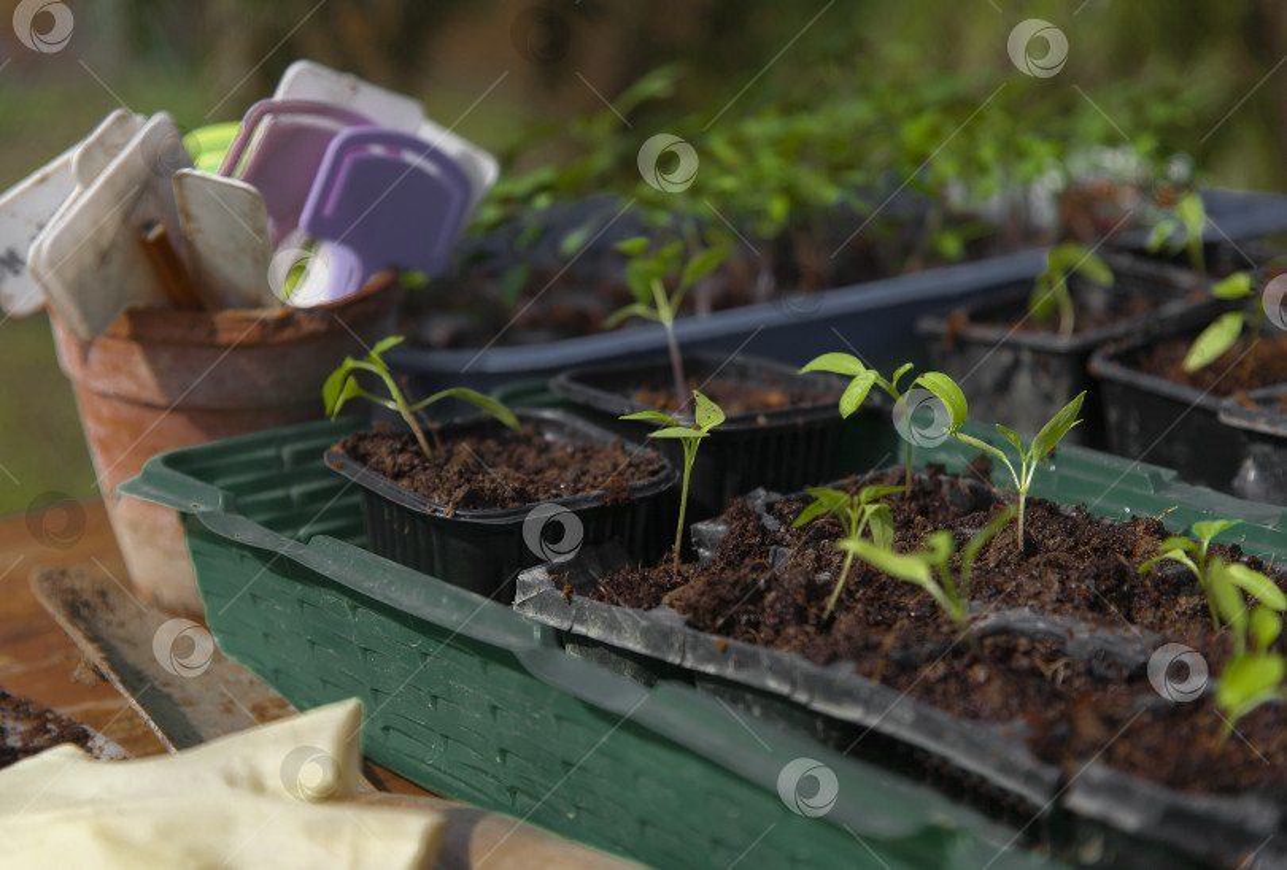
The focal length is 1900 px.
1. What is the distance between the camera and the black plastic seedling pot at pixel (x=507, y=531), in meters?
0.491
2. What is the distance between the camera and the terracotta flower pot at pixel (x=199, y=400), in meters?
0.575
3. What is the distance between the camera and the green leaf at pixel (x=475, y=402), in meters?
0.533
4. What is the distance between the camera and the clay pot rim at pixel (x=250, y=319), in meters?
0.559
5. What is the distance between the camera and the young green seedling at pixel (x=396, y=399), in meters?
0.519
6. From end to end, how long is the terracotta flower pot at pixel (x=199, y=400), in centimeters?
10.7
